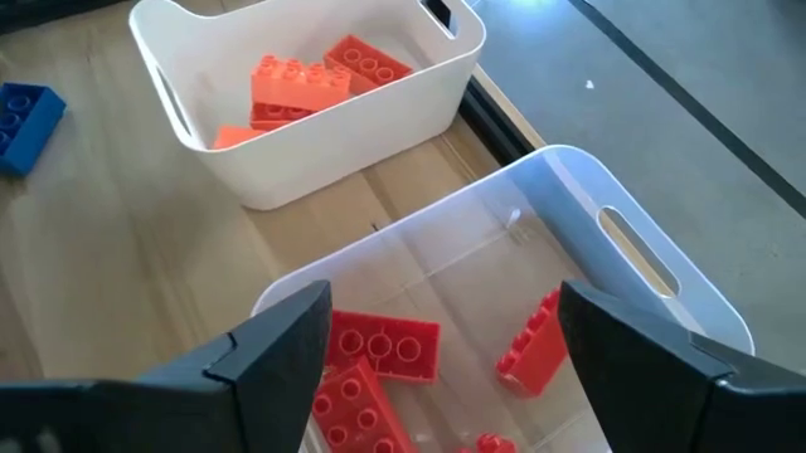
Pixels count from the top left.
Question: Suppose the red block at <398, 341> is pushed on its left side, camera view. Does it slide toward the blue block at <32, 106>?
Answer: no

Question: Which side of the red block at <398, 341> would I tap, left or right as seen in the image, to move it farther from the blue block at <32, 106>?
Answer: left

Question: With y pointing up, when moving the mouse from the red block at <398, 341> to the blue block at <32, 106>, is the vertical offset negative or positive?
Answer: positive

